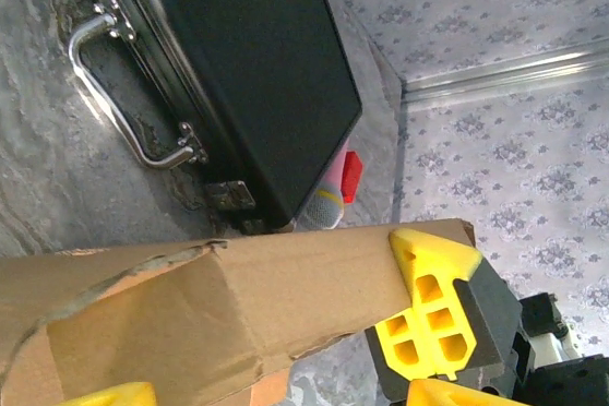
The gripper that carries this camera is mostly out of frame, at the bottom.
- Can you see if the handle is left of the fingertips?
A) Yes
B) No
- A
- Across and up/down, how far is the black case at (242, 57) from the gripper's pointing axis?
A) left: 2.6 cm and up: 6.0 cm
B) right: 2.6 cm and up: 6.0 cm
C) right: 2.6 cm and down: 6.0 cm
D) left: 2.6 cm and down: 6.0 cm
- A
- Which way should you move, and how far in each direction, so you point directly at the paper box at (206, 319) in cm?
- Left: 1.9 cm and up: 0.6 cm
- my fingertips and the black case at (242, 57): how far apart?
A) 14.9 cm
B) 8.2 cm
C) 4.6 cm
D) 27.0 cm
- D
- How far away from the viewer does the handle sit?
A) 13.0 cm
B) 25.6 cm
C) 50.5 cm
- B
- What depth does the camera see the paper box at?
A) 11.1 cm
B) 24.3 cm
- A
